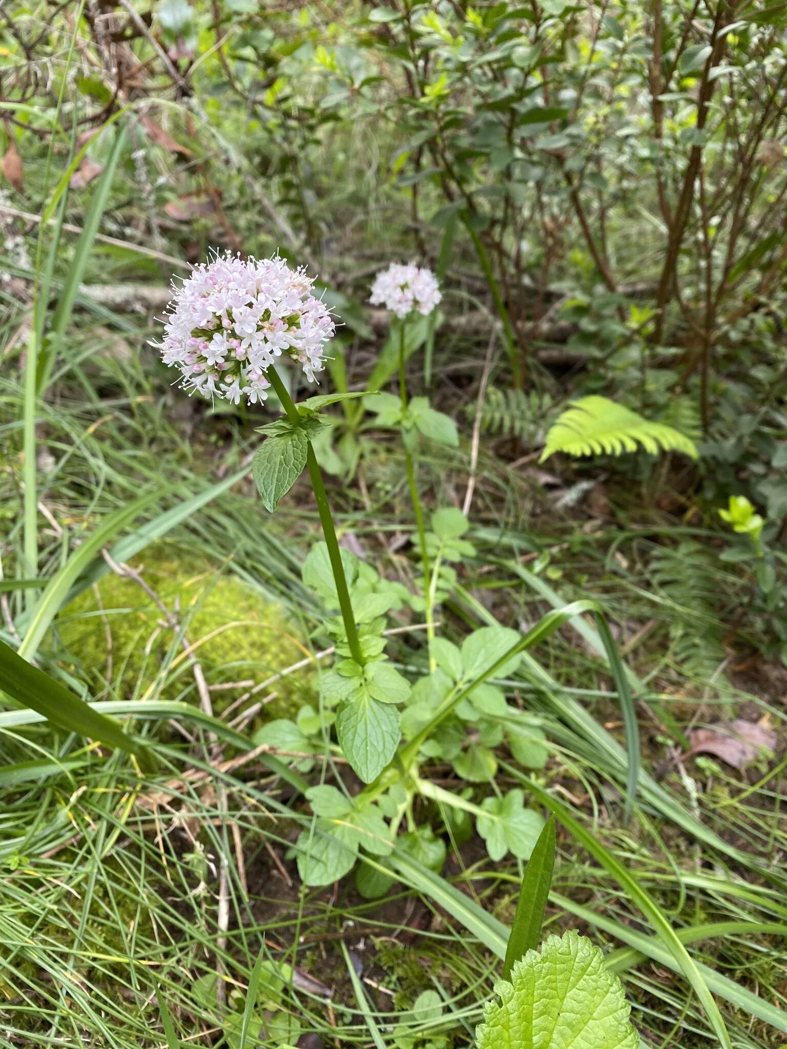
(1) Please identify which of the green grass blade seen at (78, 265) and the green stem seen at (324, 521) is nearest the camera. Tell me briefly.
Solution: The green stem, it seems.
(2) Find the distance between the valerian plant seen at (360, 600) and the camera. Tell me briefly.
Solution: 0.304 meters or so.
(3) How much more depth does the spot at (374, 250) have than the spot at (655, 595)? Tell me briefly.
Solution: Around 0.123 meters deeper.
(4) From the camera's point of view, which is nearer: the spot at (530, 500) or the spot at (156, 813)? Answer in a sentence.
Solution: I'd say the spot at (156, 813).
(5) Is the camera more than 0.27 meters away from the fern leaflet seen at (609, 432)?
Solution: yes
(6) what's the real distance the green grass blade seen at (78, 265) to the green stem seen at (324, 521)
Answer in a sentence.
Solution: My estimate is 0.256 meters.
